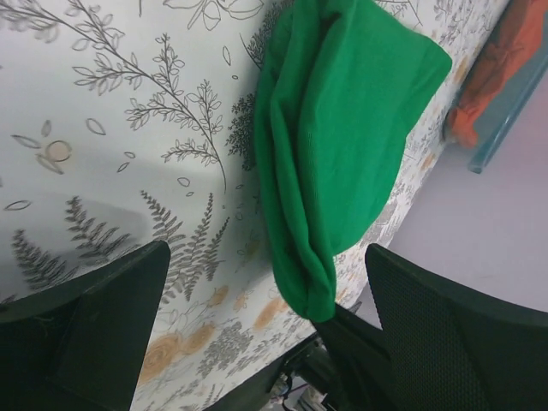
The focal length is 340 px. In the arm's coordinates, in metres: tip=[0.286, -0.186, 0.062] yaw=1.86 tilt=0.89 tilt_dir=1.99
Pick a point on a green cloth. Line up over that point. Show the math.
Green cloth: pixel (348, 80)
Where the gripper would land: (193, 202)
Gap right in the image ≈ 0.093 m
Gap up in the image ≈ 0.040 m
Image right, in the arm's axes = (cos(yaw), sin(yaw)) = (cos(1.86), sin(1.86)) = (-0.285, 0.958)
Image up, in the arm's axes = (-sin(yaw), cos(yaw)) = (-0.958, -0.285)
Move = gap right × image right + gap up × image up = 0.093 × (-0.285, 0.958) + 0.040 × (-0.958, -0.285) = (-0.065, 0.078) m
Goal = tip + move = (0.286, -0.186) + (-0.065, 0.078) = (0.221, -0.108) m
Distance to move = √((-0.065)² + 0.078²) = 0.102 m
Lined up already (within 0.02 m)? 0.102 ≥ 0.02, so no
